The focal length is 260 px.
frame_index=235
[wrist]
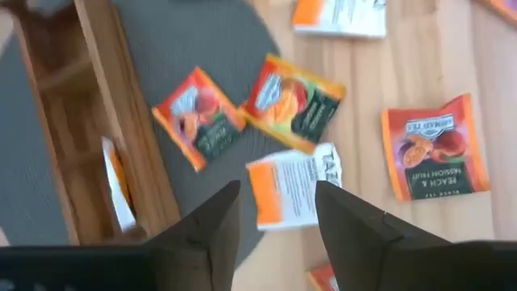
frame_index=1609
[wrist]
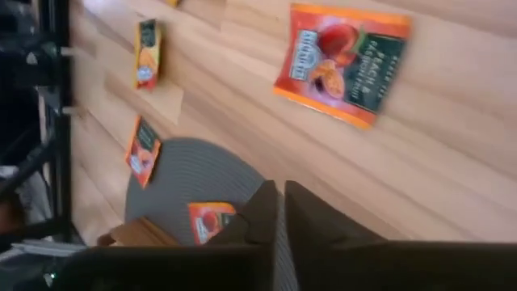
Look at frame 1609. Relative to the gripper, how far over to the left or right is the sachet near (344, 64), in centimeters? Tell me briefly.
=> Close to 4.5 centimeters right.
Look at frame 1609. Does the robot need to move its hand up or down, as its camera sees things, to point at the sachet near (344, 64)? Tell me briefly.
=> Needs to go up.
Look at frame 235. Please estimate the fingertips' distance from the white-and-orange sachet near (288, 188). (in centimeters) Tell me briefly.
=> About 11.6 centimeters.
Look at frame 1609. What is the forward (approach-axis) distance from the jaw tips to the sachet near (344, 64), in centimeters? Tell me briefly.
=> Approx. 7.8 centimeters.
